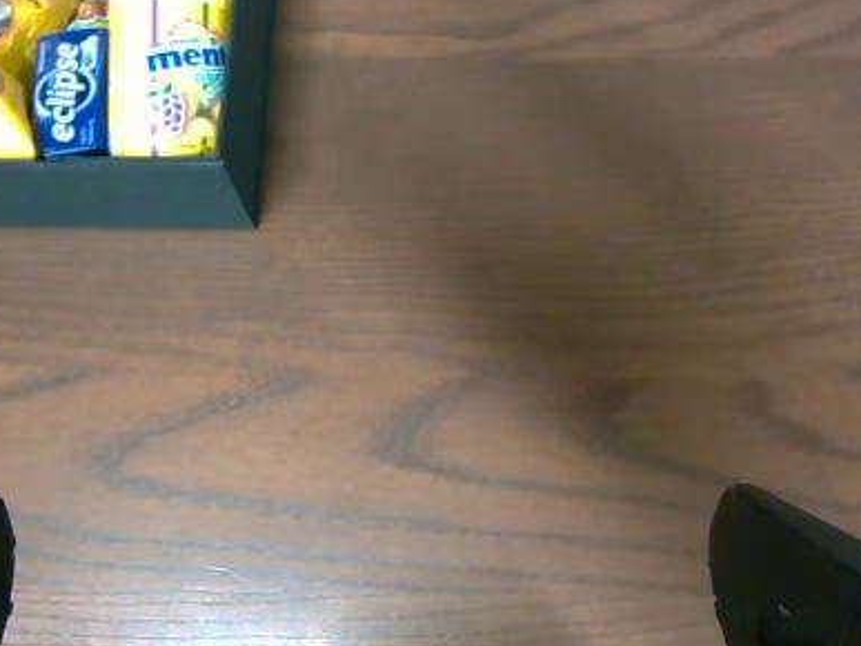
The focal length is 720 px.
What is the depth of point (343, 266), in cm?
36.9
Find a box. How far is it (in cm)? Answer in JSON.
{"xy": [78, 192], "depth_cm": 34.2}
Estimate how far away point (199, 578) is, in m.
0.33
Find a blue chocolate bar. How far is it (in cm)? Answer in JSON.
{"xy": [70, 94], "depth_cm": 34.5}
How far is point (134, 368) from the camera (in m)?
0.36
